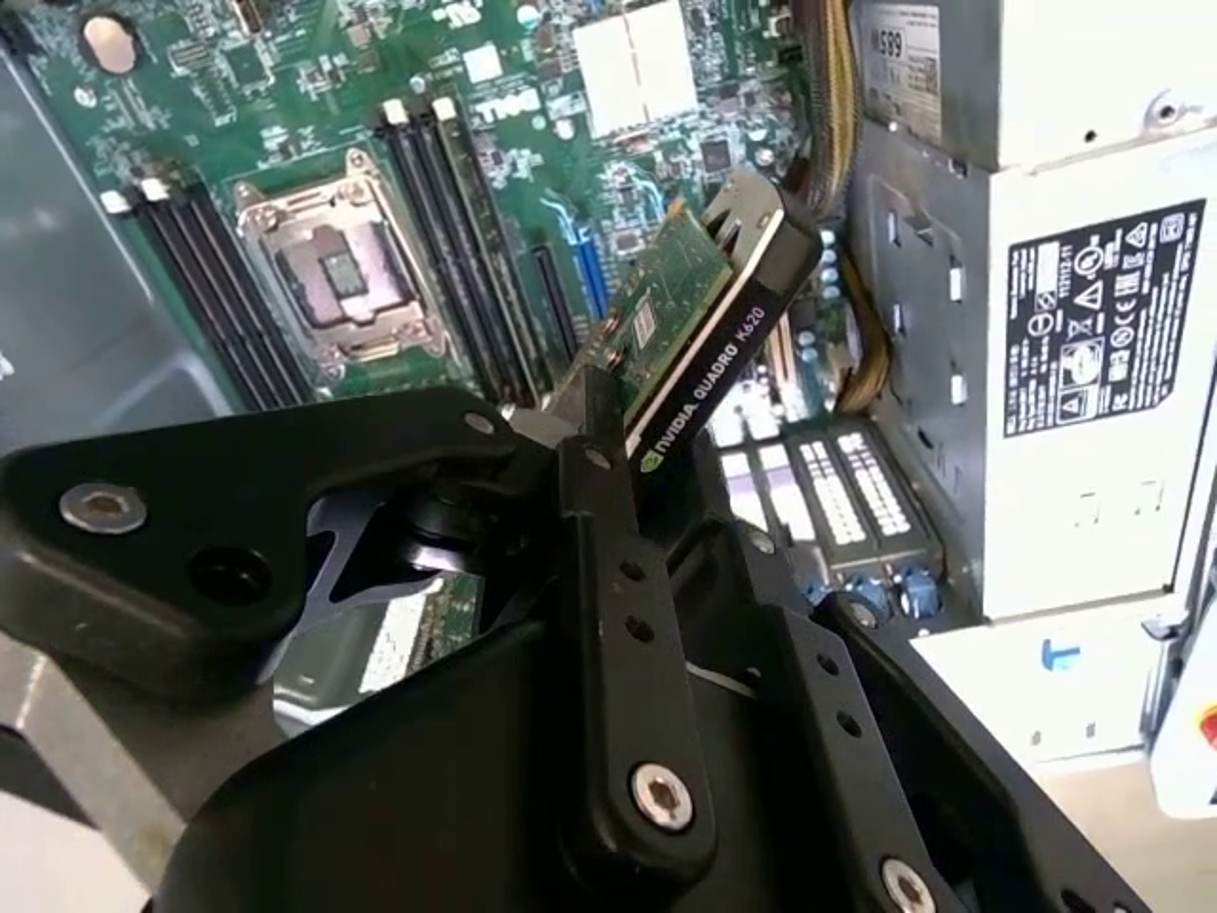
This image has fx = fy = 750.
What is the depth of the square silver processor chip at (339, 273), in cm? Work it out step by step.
Real span ≈ 8.6 cm
Opposite edges: (310, 186), (368, 360)
Apparent span = √((368 − 310)² + (360 − 186)²) = 183 px
Depth = focal length × real span / apparent span = 750 × 8.6 / 183 = 35.2 cm
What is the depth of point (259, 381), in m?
0.389
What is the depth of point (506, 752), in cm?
6.9
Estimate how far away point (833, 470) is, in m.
0.369
